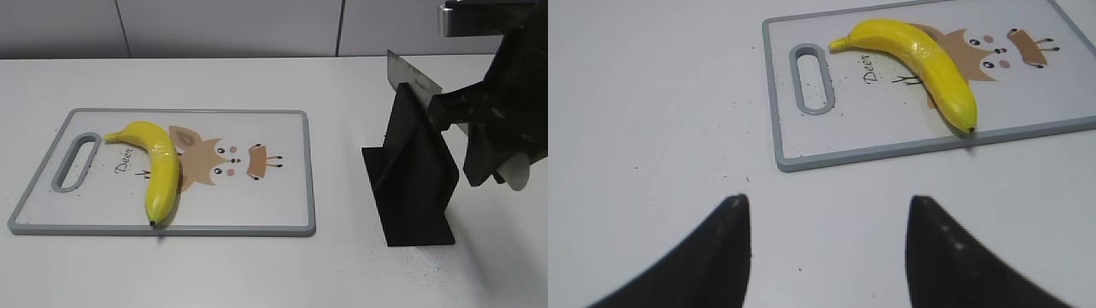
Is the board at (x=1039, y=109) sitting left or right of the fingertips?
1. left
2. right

2.

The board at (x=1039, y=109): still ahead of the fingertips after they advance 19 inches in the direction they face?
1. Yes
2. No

2.

